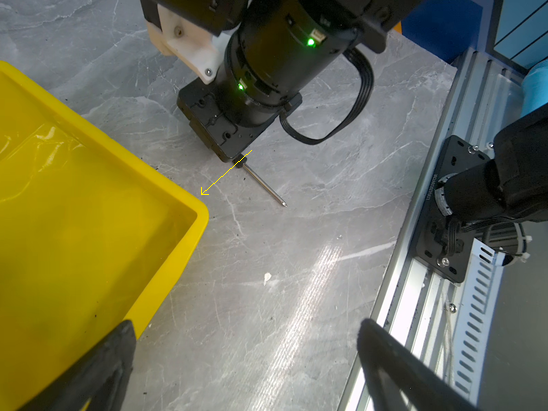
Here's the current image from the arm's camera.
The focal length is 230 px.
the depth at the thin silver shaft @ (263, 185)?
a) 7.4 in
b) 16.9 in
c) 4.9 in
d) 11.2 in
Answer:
d
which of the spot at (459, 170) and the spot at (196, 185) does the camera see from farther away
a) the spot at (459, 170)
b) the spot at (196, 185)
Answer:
a
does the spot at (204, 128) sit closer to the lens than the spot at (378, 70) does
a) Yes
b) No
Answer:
a
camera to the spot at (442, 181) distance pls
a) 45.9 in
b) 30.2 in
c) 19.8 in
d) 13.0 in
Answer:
d
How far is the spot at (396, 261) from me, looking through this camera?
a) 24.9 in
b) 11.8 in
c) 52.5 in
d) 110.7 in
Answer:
b
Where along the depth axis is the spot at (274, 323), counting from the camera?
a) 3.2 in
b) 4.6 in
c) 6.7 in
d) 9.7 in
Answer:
d
